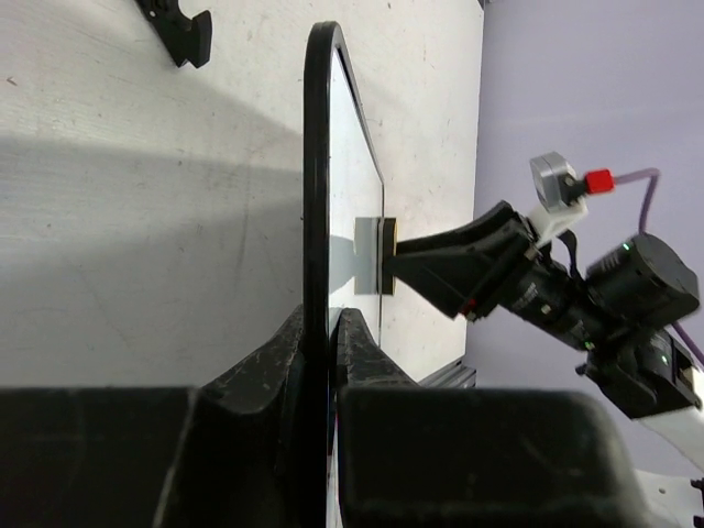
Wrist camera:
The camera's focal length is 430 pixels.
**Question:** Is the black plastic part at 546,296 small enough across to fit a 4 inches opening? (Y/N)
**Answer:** Y.

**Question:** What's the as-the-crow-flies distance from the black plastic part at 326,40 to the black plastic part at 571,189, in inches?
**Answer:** About 12.4 inches.

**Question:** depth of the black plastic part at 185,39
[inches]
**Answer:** About 10.1 inches.

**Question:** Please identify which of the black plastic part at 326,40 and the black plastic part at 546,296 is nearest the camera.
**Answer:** The black plastic part at 326,40.

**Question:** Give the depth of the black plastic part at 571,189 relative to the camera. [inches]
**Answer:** About 13.8 inches.

